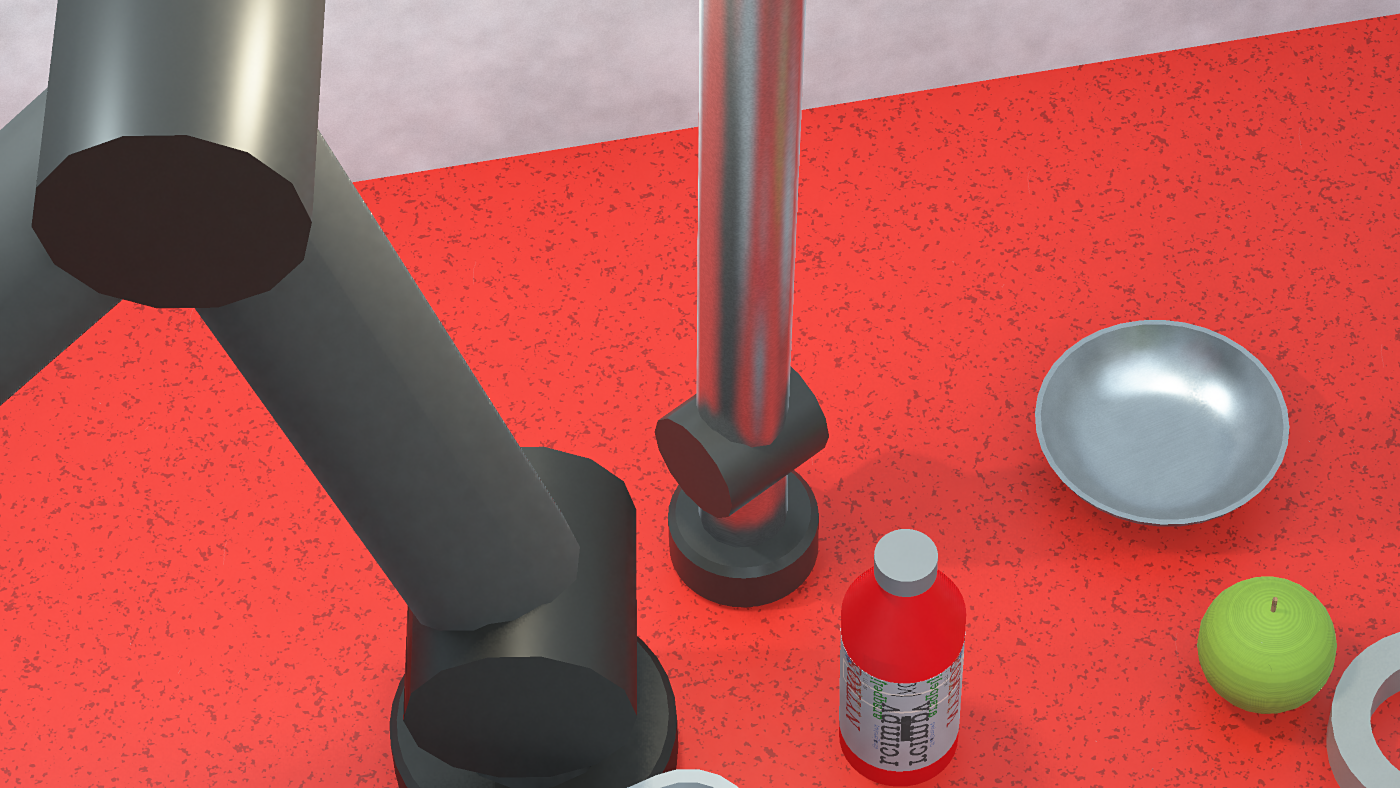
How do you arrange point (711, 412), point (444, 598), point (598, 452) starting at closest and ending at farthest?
1. point (444, 598)
2. point (711, 412)
3. point (598, 452)

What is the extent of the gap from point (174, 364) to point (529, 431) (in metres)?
0.200

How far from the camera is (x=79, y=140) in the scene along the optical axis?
1.466m

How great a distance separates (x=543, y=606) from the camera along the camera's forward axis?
1770 millimetres

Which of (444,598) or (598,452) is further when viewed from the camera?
(598,452)

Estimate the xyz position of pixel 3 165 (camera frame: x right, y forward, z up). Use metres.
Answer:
(-0.276, 1.524, 0.091)

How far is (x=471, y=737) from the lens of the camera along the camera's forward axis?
5.937ft

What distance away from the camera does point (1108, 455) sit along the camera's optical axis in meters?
2.033

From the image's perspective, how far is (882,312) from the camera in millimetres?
2098

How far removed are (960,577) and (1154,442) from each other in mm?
134

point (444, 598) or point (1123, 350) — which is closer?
point (444, 598)

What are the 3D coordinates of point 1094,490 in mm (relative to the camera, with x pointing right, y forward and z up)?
(207, 2012, -51)

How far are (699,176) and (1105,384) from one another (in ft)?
1.260

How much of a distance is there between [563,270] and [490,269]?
0.040 meters

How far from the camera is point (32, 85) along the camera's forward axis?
2047mm

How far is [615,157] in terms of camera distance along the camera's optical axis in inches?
85.32

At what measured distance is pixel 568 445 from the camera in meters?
2.049

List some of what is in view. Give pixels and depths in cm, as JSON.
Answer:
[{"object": "bowl", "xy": [1162, 422], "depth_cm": 204.5}]
